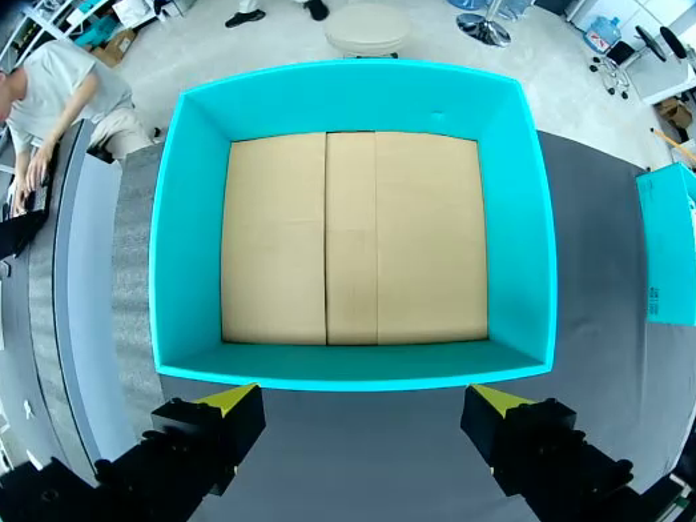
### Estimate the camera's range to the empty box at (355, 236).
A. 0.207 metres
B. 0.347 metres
B

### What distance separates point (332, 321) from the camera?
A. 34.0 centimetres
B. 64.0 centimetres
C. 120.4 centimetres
A

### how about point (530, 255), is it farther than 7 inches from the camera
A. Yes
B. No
A

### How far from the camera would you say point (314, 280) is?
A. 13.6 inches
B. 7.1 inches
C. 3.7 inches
A

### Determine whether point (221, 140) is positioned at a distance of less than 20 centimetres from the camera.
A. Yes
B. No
B

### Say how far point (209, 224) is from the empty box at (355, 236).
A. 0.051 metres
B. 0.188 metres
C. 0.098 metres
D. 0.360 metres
B

